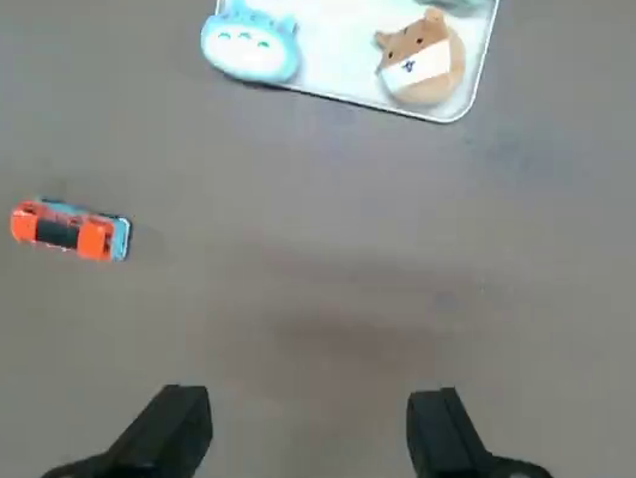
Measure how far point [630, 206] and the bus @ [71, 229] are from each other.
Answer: Somewhere around 652 millimetres.
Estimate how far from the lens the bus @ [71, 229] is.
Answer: That's 537 millimetres.
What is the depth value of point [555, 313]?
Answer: Roughly 556 millimetres.
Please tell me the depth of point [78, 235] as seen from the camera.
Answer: The camera is 539 millimetres from point [78, 235].
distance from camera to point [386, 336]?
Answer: Somewhere near 578 millimetres.
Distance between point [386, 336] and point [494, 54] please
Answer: That's roughly 357 millimetres.
